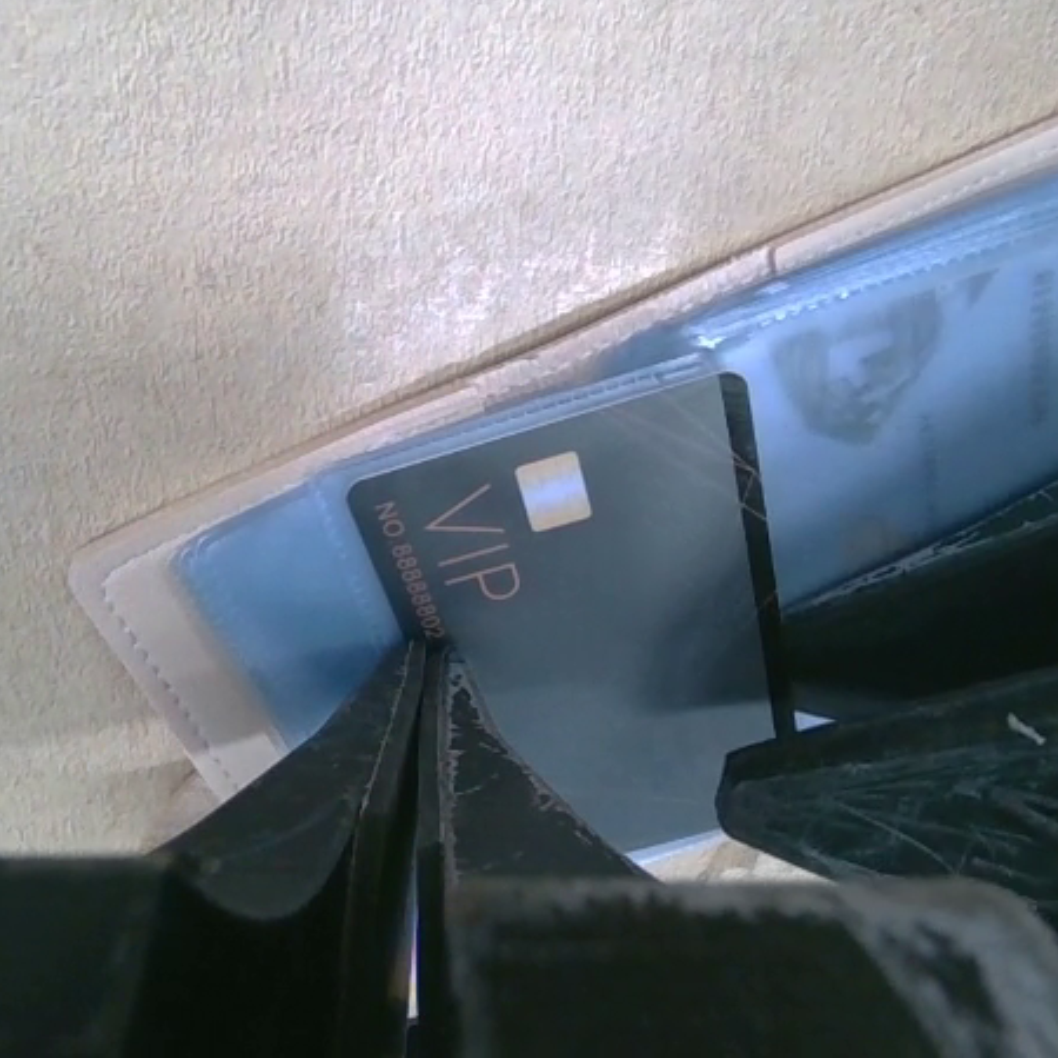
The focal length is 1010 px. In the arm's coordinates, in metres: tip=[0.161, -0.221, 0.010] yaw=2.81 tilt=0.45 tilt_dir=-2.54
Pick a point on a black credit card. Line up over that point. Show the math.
Black credit card: pixel (570, 539)
Spot straight below the gripper: (415, 646)
Offset right in the picture ≈ 0.021 m
Offset up in the picture ≈ 0.020 m
Picture right, in the arm's axes = (cos(yaw), sin(yaw)) = (cos(2.81), sin(2.81)) = (-0.946, 0.326)
Picture up, in the arm's axes = (-sin(yaw), cos(yaw)) = (-0.326, -0.946)
Move = offset right * picture right + offset up * picture up = 0.021 * (-0.946, 0.326) + 0.020 * (-0.326, -0.946) = (-0.026, -0.012) m
Target = tip + move = (0.161, -0.221) + (-0.026, -0.012) = (0.135, -0.233) m
Distance to move = sqrt((-0.026)^2 + (-0.012)^2) = 0.029 m
Lined up before moving (within 0.02 m)? 0.029 >= 0.02, so no
